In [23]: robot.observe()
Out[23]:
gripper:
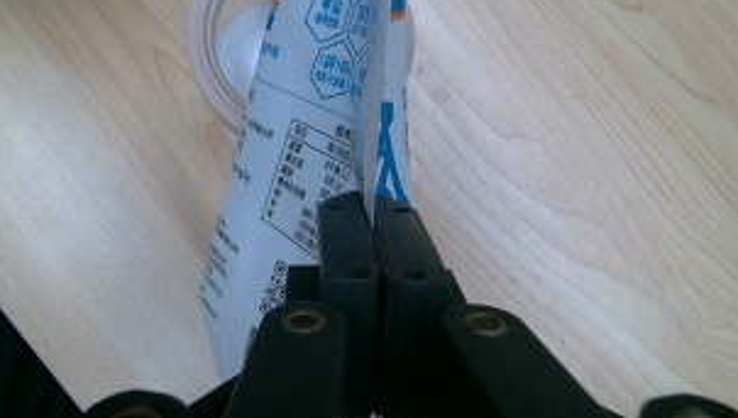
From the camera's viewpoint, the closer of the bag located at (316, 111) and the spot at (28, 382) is the bag located at (316, 111).
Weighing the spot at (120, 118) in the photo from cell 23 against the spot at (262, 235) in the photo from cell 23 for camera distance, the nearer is the spot at (262, 235) in the photo from cell 23.
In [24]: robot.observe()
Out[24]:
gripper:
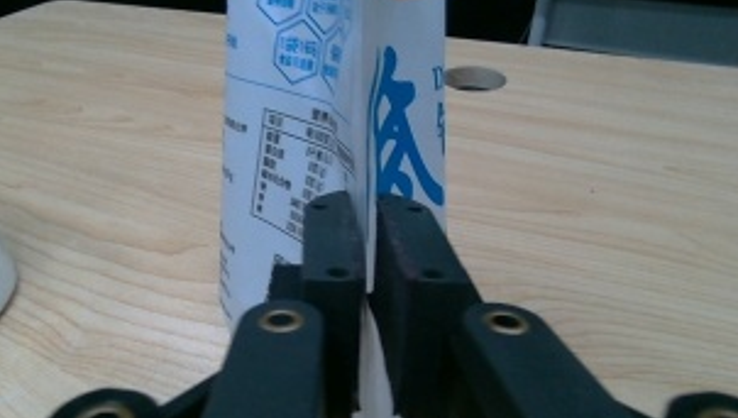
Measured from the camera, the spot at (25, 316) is 0.215m away.
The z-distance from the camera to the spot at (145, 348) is 0.203m.
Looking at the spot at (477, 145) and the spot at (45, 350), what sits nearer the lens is the spot at (45, 350).
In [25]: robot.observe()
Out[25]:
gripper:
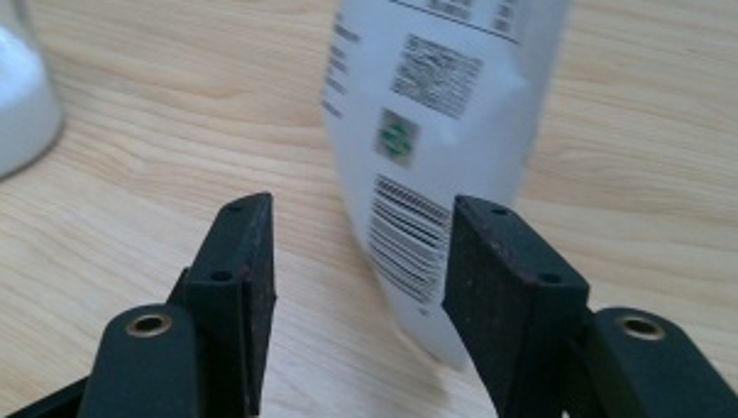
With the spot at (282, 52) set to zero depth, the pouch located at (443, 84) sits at -0.158m.
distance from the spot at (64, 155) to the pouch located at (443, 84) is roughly 0.167m
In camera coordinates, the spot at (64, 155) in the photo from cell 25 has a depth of 0.211m.
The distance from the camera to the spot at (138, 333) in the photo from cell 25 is 0.066m.
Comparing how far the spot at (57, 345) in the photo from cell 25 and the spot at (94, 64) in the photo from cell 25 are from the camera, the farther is the spot at (94, 64) in the photo from cell 25.
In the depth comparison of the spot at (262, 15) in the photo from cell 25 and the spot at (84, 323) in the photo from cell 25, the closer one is the spot at (84, 323) in the photo from cell 25.
